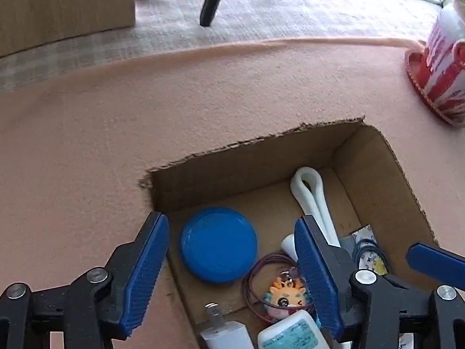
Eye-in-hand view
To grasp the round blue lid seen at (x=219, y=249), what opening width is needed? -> 2.1 in
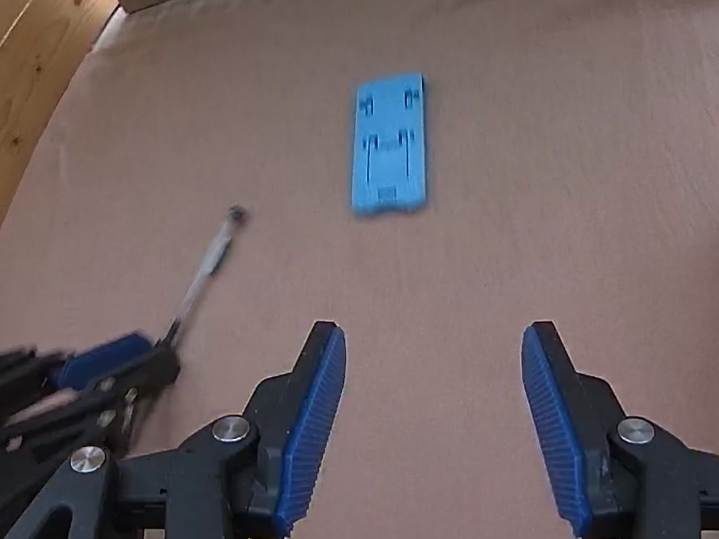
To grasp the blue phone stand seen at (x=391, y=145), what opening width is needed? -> 1.5 in
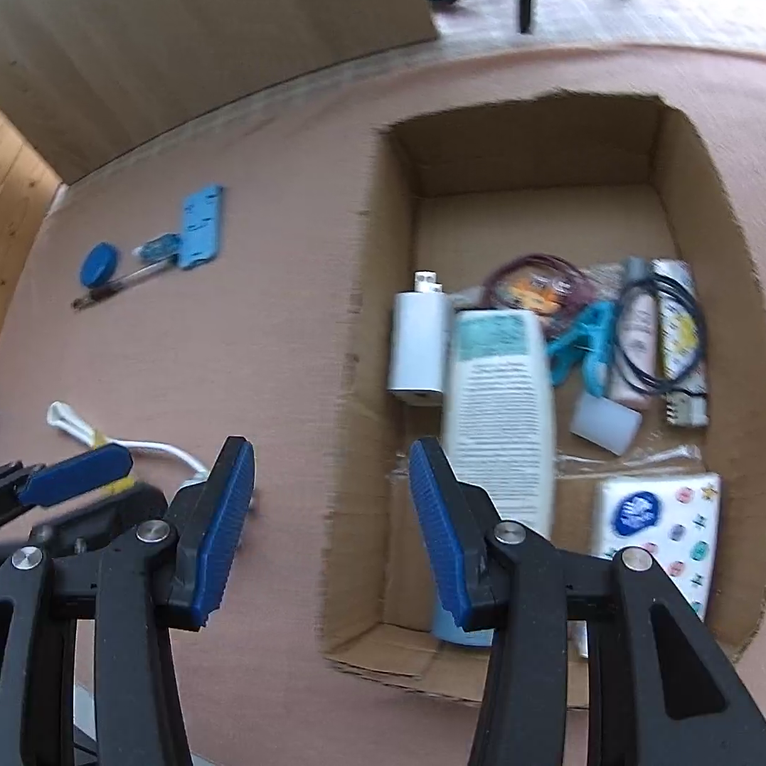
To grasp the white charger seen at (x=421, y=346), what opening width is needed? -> 1.0 in
